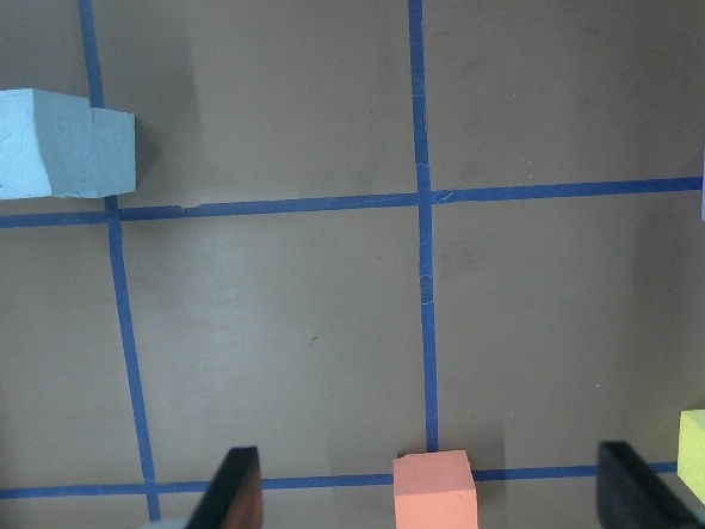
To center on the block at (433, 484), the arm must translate right.
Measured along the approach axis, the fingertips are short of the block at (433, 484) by 0.25 metres.
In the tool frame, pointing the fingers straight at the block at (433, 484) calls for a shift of 0.03 metres right and 0.14 metres down.
